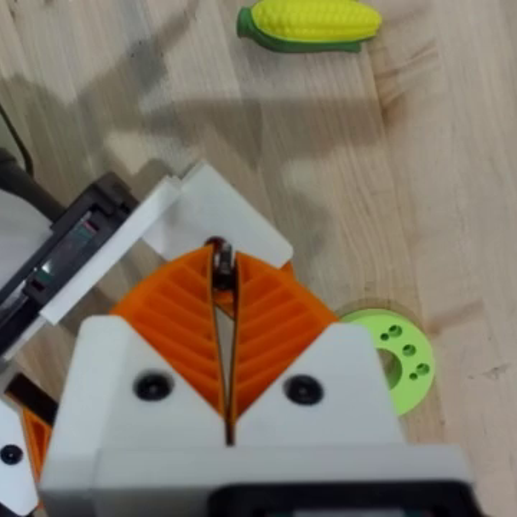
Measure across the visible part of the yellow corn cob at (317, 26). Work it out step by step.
True size ~ 9.1 cm
Edges: (237, 26), (379, 26)
Size in the image = 379 - 237 = 142 px
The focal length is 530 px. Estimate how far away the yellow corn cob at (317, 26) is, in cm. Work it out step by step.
Depth = focal length * true size / size in the image = 530 * 9.1 / 142 = 34.0 cm
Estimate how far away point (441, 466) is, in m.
0.095
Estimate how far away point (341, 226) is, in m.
0.385
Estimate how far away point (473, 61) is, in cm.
36.0
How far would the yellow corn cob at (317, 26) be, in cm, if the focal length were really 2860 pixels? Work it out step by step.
Depth = focal length * true size / size in the image = 2860 * 9.1 / 142 = 183.3 cm
